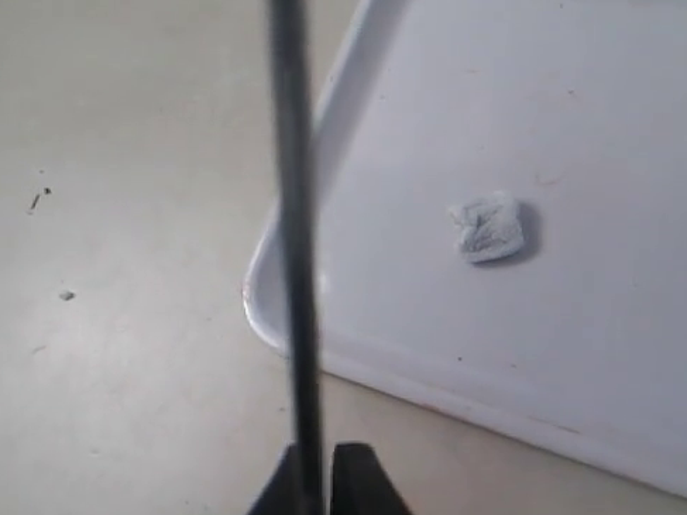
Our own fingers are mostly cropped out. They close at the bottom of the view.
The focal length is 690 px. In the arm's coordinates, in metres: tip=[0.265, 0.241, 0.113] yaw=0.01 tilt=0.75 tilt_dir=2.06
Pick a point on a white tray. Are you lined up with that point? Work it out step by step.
White tray: pixel (621, 346)
Going straight down, the gripper lands at: (470, 508)
Gap right in the image ≈ 0.052 m
Gap up in the image ≈ 0.051 m
Image right, in the arm's axes = (cos(yaw), sin(yaw)) = (cos(0.01), sin(0.01)) = (1.000, 0.010)
Image up, in the arm's axes = (-sin(yaw), cos(yaw)) = (-0.010, 1.000)
Move = gap right * image right + gap up * image up = 0.052 * (1.000, 0.010) + 0.051 * (-0.010, 1.000) = (0.051, 0.052) m
Target = tip + move = (0.265, 0.241) + (0.051, 0.052) = (0.316, 0.293) m
Length of the move = sqrt(0.051^2 + 0.052^2) = 0.073 m
Lined up (within 0.02 m)? 0.073 >= 0.02, so no
